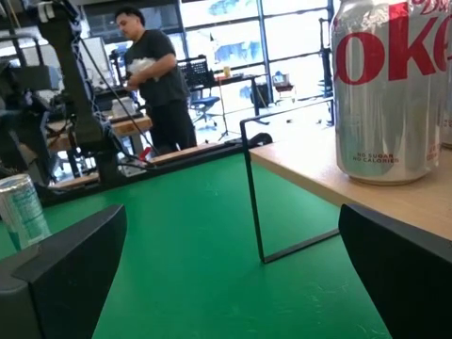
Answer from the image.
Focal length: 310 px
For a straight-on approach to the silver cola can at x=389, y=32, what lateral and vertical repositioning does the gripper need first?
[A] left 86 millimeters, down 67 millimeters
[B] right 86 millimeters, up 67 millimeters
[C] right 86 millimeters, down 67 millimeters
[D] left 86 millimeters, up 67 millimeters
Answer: [B]
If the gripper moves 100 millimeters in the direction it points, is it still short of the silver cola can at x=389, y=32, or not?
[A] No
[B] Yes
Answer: [A]
